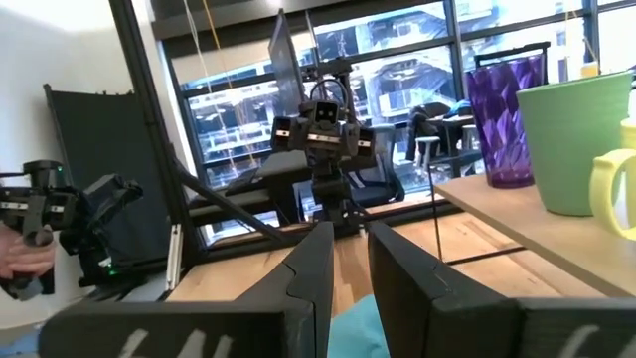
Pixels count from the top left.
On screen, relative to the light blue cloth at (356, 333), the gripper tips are higher.
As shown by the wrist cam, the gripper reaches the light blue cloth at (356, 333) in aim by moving down.
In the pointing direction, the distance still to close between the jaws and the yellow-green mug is 11 cm.
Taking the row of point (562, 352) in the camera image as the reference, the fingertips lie above it.
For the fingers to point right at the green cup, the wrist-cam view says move up.
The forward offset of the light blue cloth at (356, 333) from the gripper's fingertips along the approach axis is 18 cm.
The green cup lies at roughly 26 cm from the camera.
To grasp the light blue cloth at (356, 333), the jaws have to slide right.
